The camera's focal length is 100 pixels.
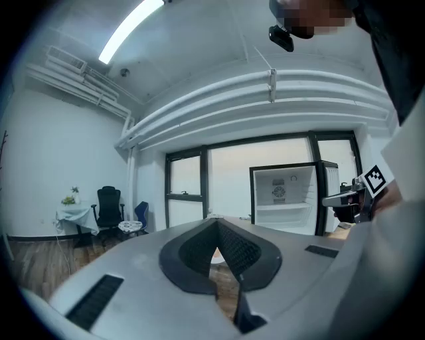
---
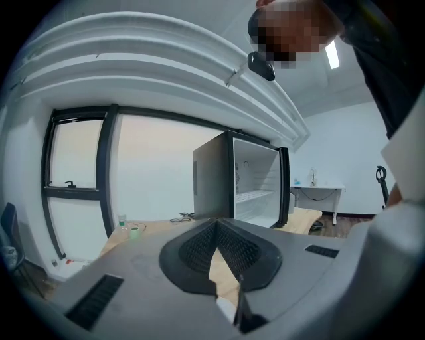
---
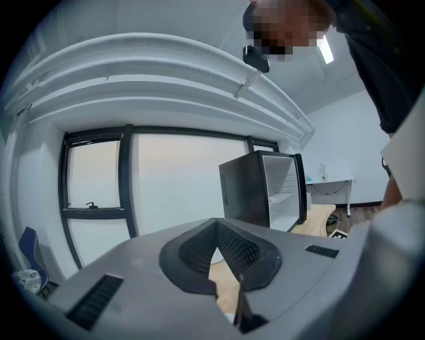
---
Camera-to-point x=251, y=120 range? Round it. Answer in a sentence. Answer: I'd estimate 1.3 meters.
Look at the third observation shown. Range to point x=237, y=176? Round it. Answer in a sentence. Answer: That's 0.5 meters.
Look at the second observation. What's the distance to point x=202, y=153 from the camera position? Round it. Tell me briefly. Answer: Roughly 0.5 meters from the viewpoint.
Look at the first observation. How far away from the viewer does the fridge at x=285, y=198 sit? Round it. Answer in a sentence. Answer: It's roughly 0.6 meters from the lens.
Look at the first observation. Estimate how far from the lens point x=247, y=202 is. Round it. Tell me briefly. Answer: 1.3 meters from the camera.
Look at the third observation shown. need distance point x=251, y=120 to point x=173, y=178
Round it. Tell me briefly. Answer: Just about 1.3 meters.
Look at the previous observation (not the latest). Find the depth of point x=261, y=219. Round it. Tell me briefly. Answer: About 0.5 meters.
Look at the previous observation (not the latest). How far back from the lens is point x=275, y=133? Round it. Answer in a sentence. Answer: I'd estimate 1.7 meters.
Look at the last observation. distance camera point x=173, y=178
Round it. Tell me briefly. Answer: Looks like 1.0 meters.
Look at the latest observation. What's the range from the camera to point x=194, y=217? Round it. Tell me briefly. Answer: 1.0 meters or so.
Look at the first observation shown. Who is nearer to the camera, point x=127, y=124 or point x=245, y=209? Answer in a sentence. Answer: It's point x=245, y=209.
